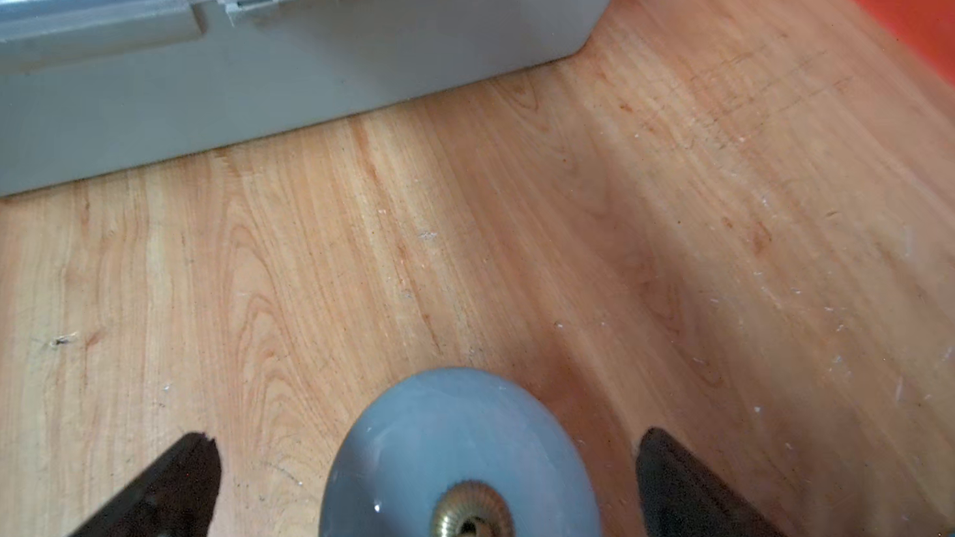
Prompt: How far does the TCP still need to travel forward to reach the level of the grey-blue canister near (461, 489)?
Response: Approx. 0.7 centimetres

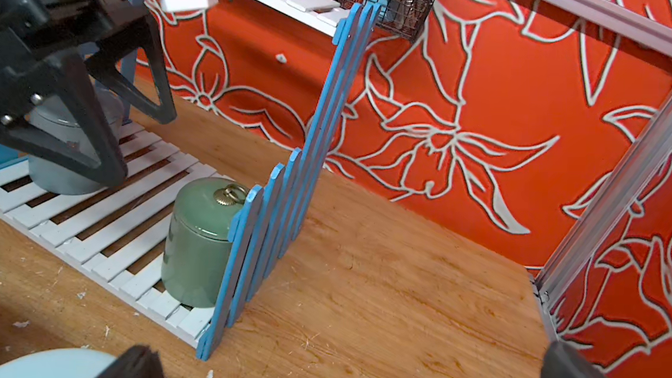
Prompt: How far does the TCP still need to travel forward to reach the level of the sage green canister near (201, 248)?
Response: Approx. 20.2 centimetres

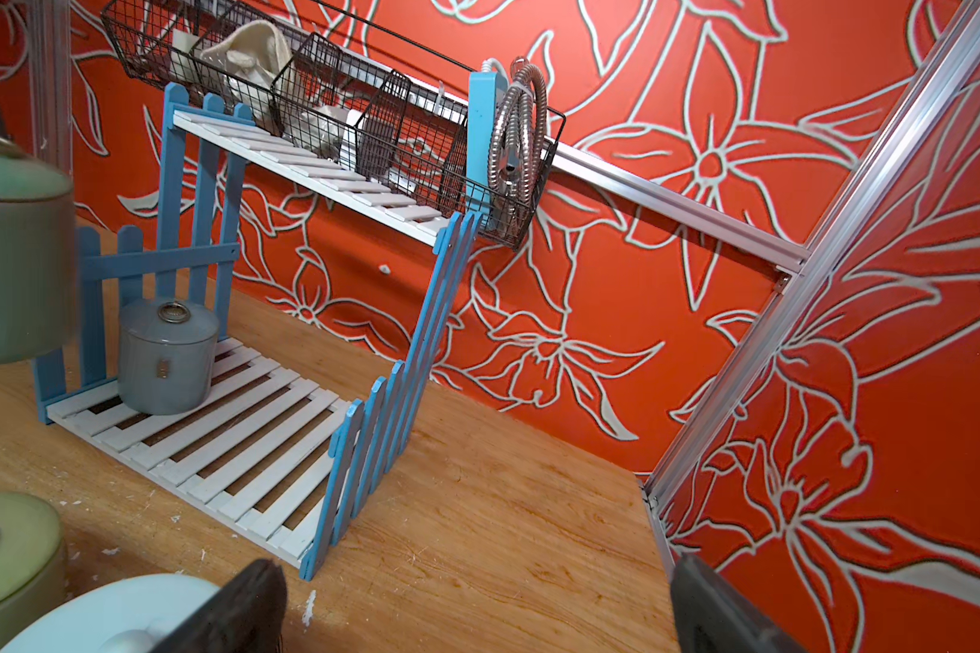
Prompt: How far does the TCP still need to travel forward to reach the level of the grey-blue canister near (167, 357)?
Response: Approx. 27.2 centimetres

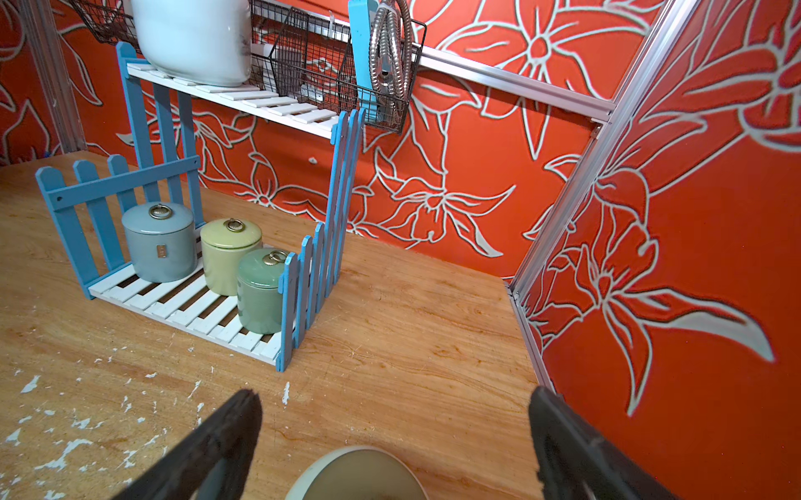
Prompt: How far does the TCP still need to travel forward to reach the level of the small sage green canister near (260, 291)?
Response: Approx. 22.3 centimetres

